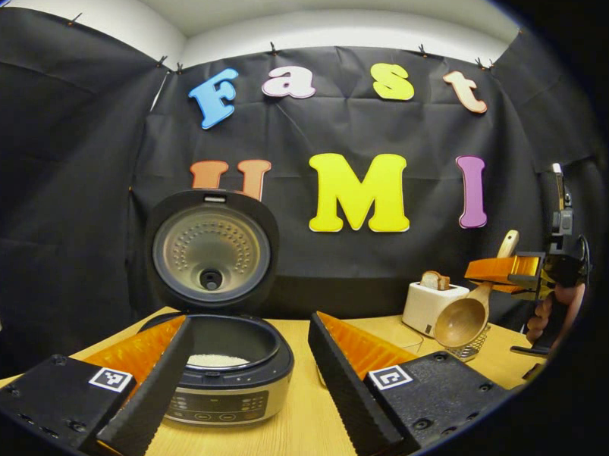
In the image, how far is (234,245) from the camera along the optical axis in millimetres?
367

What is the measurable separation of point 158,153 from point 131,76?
1.647 feet

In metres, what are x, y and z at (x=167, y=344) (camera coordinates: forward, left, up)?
(0.097, 0.067, -0.071)

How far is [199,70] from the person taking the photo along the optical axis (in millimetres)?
907

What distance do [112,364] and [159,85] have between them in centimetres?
137.1

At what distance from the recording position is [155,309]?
2.545ft

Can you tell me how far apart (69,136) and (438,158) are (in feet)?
4.384

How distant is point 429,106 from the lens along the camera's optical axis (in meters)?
0.736

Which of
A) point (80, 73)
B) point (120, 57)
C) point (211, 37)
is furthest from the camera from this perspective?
point (211, 37)

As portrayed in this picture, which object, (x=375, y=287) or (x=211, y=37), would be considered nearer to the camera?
(x=375, y=287)

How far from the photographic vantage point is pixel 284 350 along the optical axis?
0.912 ft

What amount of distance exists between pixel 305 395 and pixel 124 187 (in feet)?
3.282

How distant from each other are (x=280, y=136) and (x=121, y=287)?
36.60 inches

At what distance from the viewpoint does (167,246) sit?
324 millimetres

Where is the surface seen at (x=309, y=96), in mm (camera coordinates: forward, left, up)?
(828, -48, 587)

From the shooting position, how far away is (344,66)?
80.4cm

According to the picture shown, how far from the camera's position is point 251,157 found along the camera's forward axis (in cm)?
84.5

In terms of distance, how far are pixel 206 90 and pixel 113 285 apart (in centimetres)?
107.1

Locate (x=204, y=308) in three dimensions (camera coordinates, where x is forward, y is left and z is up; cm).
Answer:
(36.4, 16.4, -16.0)

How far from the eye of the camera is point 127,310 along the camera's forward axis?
0.741 m

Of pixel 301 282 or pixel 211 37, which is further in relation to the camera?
pixel 211 37

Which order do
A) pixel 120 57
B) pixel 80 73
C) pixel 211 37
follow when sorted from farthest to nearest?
pixel 211 37 > pixel 120 57 > pixel 80 73

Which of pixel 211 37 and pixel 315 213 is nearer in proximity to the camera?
pixel 315 213
